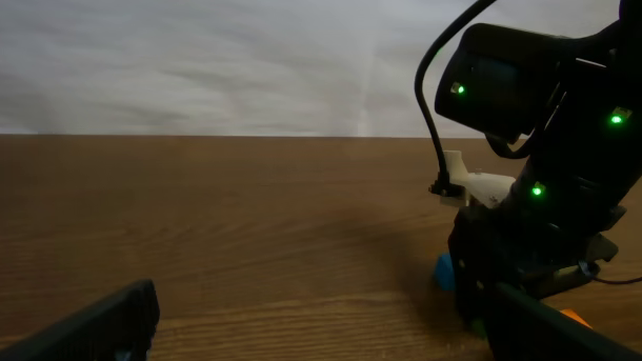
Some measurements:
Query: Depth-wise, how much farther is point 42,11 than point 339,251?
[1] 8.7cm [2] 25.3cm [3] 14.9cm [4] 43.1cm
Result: 1
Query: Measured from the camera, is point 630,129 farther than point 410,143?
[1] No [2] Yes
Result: 1
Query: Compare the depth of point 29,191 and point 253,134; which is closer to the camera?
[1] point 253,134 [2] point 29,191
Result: 2
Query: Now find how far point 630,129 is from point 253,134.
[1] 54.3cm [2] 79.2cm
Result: 1
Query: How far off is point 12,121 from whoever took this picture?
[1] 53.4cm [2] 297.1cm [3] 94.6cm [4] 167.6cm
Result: 1
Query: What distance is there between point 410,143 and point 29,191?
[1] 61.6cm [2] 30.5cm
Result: 1
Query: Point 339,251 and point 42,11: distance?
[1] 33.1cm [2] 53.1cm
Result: 2
